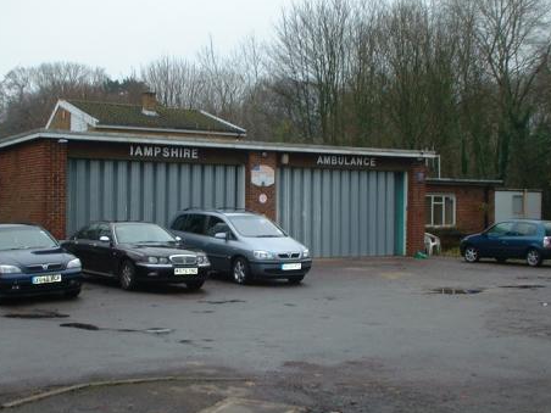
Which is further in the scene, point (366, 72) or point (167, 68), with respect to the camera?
point (167, 68)

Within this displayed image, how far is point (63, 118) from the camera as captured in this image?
1707 inches

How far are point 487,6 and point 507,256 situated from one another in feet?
68.1

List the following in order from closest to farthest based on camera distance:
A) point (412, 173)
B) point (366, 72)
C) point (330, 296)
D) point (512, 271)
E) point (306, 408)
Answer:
point (306, 408), point (330, 296), point (512, 271), point (412, 173), point (366, 72)

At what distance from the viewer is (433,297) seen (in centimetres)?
1600

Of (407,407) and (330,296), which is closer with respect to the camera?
(407,407)

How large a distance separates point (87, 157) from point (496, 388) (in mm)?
15887

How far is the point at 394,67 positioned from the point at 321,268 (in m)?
19.4

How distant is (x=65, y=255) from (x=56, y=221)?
257 inches

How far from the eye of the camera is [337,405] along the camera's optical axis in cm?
723

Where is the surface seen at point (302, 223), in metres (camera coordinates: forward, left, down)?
(25.72, -0.89, 0.56)

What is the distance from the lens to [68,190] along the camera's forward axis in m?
21.6

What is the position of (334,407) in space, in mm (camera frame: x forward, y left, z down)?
(7139, -536, 1825)

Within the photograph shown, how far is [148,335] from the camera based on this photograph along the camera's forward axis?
35.9ft

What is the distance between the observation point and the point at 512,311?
14.1 meters

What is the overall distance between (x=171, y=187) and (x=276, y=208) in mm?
3670

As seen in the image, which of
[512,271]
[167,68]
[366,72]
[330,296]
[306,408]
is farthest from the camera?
[167,68]

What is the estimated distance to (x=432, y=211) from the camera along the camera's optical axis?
34536 mm

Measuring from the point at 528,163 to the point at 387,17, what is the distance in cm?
1242

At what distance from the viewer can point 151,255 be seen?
1609 centimetres

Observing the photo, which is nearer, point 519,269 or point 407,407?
point 407,407

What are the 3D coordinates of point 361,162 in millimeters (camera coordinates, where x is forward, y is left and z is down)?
(26818, -2922, -1492)

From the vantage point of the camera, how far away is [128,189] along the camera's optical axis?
22.5 metres
